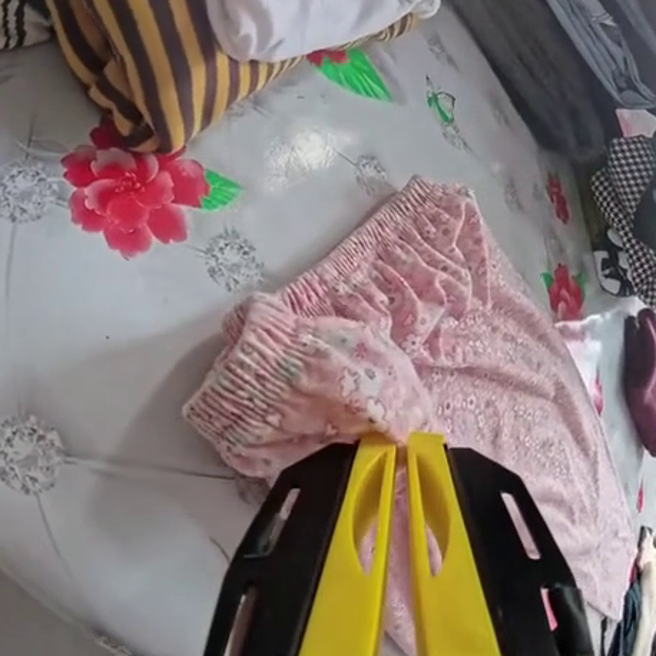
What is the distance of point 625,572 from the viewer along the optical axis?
772 millimetres

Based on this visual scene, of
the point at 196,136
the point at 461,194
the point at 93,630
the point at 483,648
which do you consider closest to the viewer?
the point at 483,648

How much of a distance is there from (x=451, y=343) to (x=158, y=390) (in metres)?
0.264

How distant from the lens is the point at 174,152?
0.246 meters

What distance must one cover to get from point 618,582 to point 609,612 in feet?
0.296

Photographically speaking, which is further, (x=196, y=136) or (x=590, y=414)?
(x=590, y=414)

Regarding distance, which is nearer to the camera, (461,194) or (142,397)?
(142,397)

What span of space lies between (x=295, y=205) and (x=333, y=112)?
0.111 m

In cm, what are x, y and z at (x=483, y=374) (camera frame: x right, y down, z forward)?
(17.5, 4.8, 43.2)

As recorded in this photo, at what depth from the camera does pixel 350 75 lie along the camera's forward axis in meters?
0.377

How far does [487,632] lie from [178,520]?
0.220 m

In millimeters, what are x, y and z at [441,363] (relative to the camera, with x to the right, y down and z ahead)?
(104, 30, 361)

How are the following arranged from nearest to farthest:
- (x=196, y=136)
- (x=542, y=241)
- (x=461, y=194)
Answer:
(x=196, y=136) < (x=461, y=194) < (x=542, y=241)

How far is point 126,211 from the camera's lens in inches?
9.59

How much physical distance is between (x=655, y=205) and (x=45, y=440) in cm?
83.8

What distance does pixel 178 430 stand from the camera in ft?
0.779

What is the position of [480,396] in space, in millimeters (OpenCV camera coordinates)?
(172, 73, 430)

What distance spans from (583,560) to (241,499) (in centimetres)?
69.7

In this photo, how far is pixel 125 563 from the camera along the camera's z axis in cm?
20.0

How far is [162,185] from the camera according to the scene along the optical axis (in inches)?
10.29

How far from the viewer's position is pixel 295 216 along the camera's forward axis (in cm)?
32.0

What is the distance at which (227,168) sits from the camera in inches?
11.48

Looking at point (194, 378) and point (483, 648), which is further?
point (194, 378)
